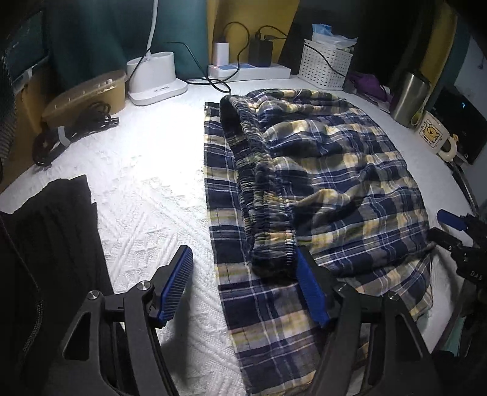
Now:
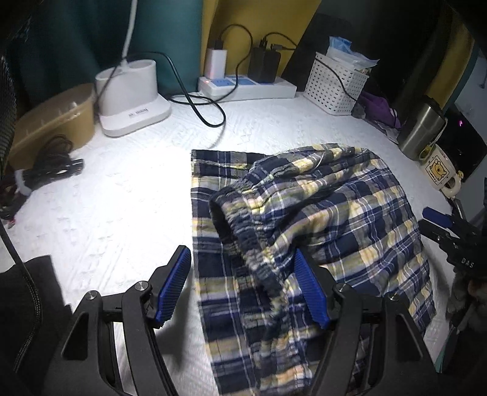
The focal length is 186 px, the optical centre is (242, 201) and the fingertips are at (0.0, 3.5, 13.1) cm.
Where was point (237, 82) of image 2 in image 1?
[239, 66]
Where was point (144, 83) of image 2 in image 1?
[165, 67]
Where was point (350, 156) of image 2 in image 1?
[327, 99]
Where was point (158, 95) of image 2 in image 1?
[176, 78]
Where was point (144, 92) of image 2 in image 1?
[165, 74]
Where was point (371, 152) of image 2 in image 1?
[350, 103]
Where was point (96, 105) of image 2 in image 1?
[127, 84]
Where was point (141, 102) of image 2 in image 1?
[163, 82]
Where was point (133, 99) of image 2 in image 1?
[157, 80]
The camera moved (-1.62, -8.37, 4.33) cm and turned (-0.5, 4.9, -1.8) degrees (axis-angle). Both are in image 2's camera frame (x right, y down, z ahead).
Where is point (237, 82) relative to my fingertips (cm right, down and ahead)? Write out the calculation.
Match in image 1: (239, 66)
Lens distortion: too large to triangulate
Estimated depth ≈ 25.8 cm
Right of the camera ≈ -0.8 cm
Down from the camera ≈ -19.4 cm
Offset = (right, down, depth) − fingertips = (-0.8, -19.4, 25.8) − (0.0, 3.5, 13.1) = (-0.8, -22.9, 12.7) cm
Would the fingertips close on that exact spot? no
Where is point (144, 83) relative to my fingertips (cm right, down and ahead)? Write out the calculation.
Match in image 1: (165, 67)
Lens distortion: too large to triangulate
Estimated depth ≈ 19.4 cm
Right of the camera ≈ -13.7 cm
Down from the camera ≈ -16.5 cm
Offset = (right, down, depth) − fingertips = (-13.7, -16.5, 19.4) − (0.0, 3.5, 13.1) = (-13.7, -20.0, 6.3) cm
Would the fingertips close on that exact spot? no
